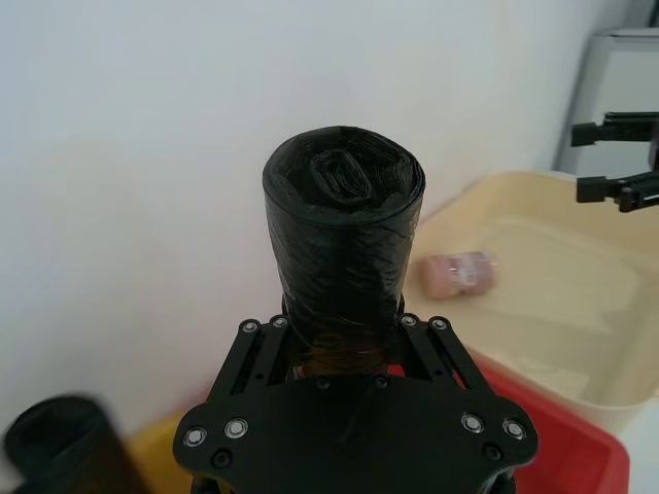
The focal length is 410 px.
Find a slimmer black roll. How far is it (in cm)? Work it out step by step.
Pixel: (344, 187)
Edge pixels: (274, 252), (410, 248)
Span in pixels = sqrt((410 - 274)^2 + (252 - 248)^2) = 136 px
Actual span ≈ 4.1 cm
Distance from the camera = focal length * actual span / span in pixels = 410 * 4.1 / 136 = 12.4 cm
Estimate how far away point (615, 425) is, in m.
0.28
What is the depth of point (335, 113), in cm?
32.1
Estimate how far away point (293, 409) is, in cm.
10.9
